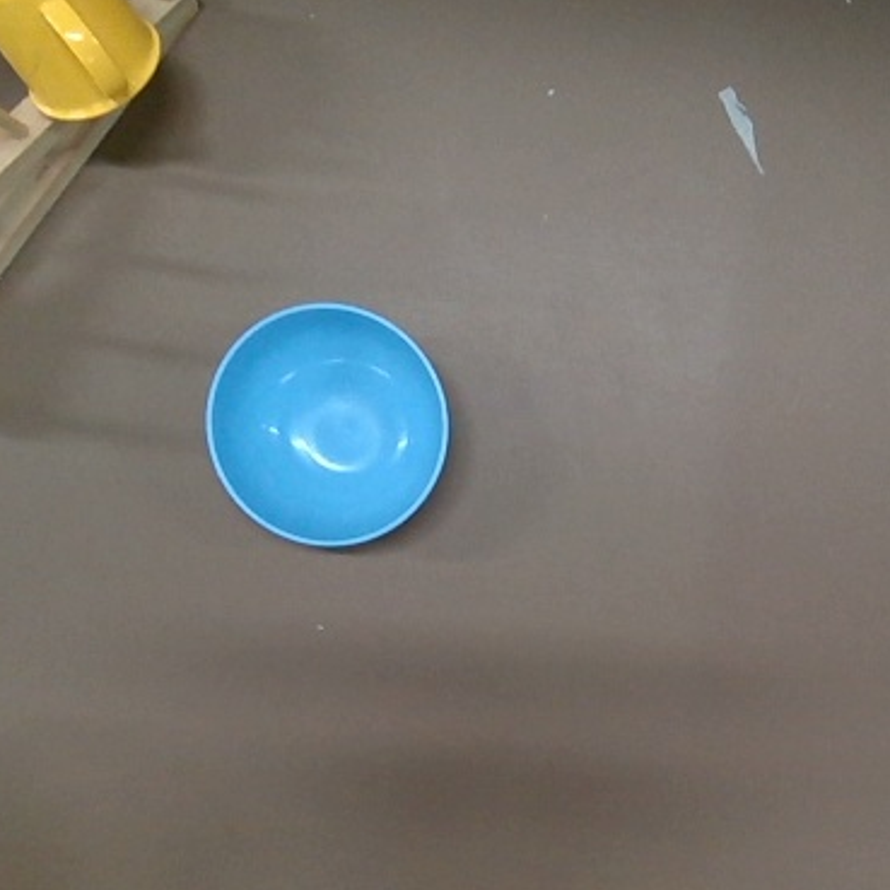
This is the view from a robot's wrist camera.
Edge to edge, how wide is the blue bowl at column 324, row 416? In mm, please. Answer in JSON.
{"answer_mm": 133}
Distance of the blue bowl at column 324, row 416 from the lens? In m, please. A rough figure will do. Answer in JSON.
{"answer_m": 0.56}
